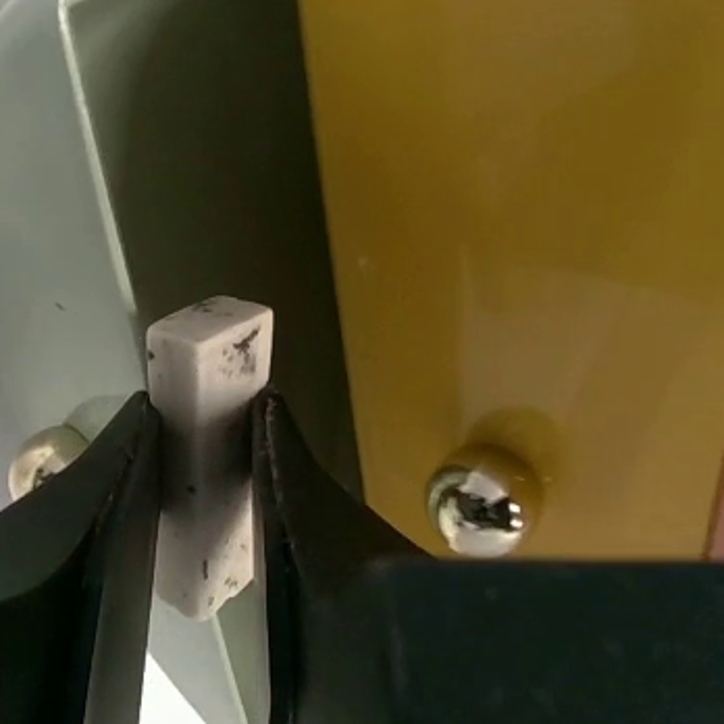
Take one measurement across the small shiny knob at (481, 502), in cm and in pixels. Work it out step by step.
Real size ~ 2.1 cm
Opposite edges: (429, 502), (537, 502)
Size in pixels = 537 - 429 = 108 px
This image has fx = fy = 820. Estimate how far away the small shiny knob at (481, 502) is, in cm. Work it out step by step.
Distance = focal length * real size / size in pixels = 820 * 2.1 / 108 = 15.9 cm
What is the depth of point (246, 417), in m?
0.139
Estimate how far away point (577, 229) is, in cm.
12.7
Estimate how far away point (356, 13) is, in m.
0.135
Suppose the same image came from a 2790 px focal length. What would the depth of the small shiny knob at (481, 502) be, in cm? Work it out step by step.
Distance = focal length * real size / size in pixels = 2790 * 2.1 / 108 = 54.2 cm
